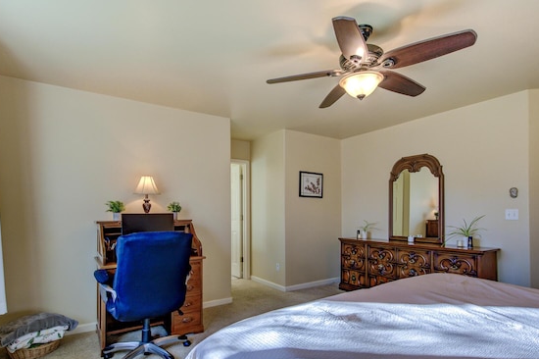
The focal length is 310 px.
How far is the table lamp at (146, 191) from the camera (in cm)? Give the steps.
Edge pixels: (143, 175), (147, 213)
Real size ≈ 38.4 cm
Size in pixels = √((147 - 143)² + (213 - 175)²) = 38 px
Distance = focal length × real size / size in pixels = 310 × 38.4 / 38 = 313.3 cm
